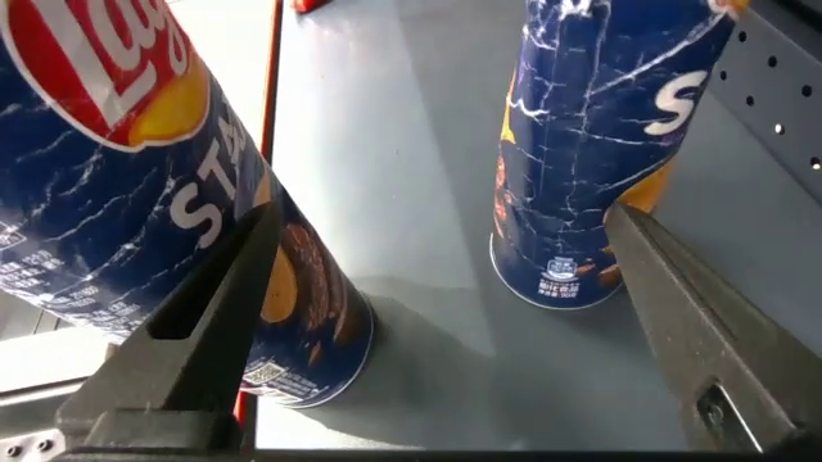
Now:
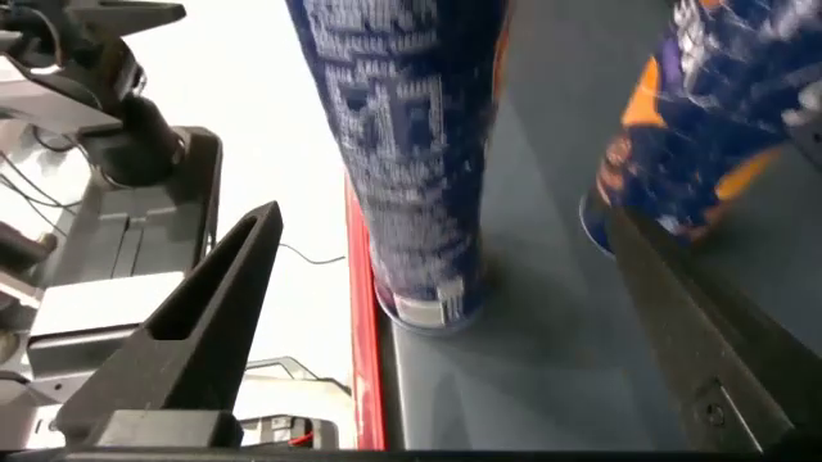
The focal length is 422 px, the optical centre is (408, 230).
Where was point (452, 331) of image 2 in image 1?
[322, 403]
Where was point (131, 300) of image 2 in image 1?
[50, 359]
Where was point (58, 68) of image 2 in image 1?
out of view
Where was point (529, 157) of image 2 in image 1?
[435, 179]
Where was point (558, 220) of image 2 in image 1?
[460, 254]
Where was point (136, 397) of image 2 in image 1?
on the gripper
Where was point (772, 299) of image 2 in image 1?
hidden
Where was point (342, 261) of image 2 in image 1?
hidden
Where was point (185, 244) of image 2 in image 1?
hidden
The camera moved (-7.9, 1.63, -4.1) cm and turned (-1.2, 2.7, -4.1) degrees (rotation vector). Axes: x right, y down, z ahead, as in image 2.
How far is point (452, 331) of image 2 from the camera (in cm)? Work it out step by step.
Same point in image 1: (322, 403)
Lens distortion: small
Corrected for the turn = (322, 403) rotated by (1.2, -2.7, 4.1) degrees = (290, 387)
Disparity in x = 290 - 452 = -162 px
Pixels from centre = 290 - 408 = -118 px
Depth = (focal length * move right - pixels from centre * move ahead) / disparity = (422 * (-7.9) - (-118) * (-4.1)) / (-162) = (-3333.8 - 483.8) / (-162) = -3817.6 / (-162) = 23.6 cm
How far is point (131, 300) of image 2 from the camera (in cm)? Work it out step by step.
Same point in image 1: (50, 359)
Lens distortion: small
Corrected for the turn = (50, 359) rotated by (1.2, -2.7, 4.1) degrees = (8, 327)
Disparity in x = 8 - 131 = -123 px
Pixels from centre = 8 - 408 = -400 px
Depth = (focal length * move right - pixels from centre * move ahead) / disparity = (422 * (-7.9) - (-400) * (-4.1)) / (-123) = (-3333.8 - 1640) / (-123) = -4973.8 / (-123) = 40.4 cm
